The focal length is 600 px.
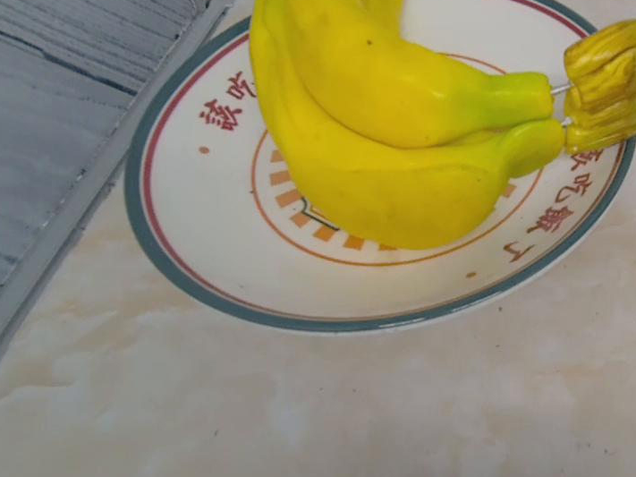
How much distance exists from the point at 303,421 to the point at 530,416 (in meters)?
0.071

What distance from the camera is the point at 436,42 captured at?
0.961 ft

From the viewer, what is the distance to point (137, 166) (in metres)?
0.256

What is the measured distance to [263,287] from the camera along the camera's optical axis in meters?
0.221

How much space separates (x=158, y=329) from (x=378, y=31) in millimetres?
122

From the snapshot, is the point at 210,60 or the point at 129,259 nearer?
the point at 129,259

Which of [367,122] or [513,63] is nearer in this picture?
[367,122]

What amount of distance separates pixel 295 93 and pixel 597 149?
0.109 meters

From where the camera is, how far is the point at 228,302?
20.7 cm

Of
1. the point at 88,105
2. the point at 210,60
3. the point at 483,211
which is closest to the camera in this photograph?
the point at 483,211

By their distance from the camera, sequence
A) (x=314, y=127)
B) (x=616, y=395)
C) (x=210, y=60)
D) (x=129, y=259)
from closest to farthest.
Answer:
1. (x=616, y=395)
2. (x=314, y=127)
3. (x=129, y=259)
4. (x=210, y=60)

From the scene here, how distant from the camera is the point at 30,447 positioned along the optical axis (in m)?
0.224

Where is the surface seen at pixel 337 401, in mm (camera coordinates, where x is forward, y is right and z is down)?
(199, 8, 49)

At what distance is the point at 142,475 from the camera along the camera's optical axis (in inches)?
8.08

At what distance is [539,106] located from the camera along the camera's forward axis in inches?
7.18

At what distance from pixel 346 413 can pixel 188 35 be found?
0.296 metres

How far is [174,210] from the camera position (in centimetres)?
24.6

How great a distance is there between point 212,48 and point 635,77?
186 millimetres

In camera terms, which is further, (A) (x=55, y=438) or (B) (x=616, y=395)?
(A) (x=55, y=438)

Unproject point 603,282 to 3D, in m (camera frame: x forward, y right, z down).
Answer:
(0.195, 0.100, 0.015)

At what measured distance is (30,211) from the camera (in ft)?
1.195

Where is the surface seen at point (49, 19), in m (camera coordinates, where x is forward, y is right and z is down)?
(0.371, -0.124, -0.102)

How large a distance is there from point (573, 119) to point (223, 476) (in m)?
0.150
